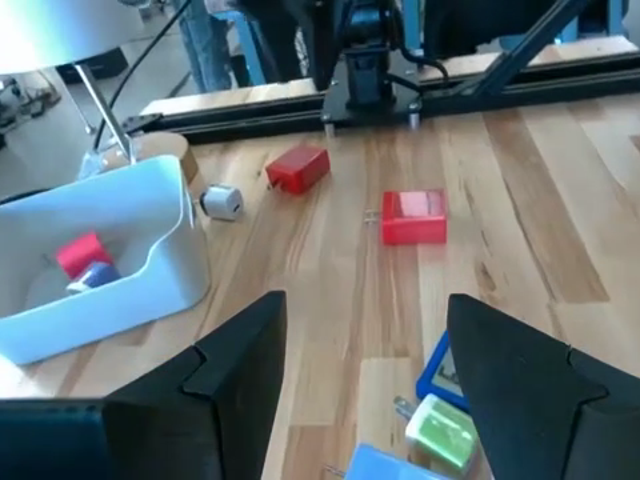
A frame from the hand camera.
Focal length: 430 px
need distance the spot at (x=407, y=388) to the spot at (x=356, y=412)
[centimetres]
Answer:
roughly 3.7 centimetres
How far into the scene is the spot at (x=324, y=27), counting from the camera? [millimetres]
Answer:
Its depth is about 322 millimetres.
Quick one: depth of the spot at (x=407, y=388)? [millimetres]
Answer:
The depth is 284 millimetres.
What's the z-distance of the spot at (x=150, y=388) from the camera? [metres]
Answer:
That's 0.063 metres.
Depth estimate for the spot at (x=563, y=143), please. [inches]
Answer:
The spot at (x=563, y=143) sits about 18.3 inches away.
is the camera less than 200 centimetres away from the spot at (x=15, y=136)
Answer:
No
